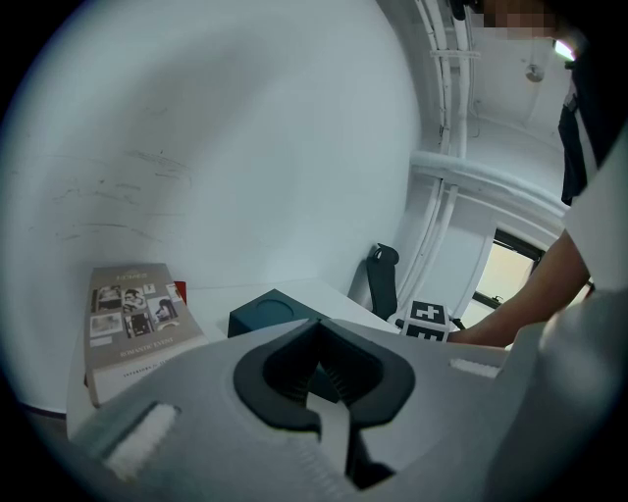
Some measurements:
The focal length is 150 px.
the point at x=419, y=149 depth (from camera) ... 1466 millimeters
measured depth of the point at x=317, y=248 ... 655 millimeters
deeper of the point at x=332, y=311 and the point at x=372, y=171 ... the point at x=372, y=171
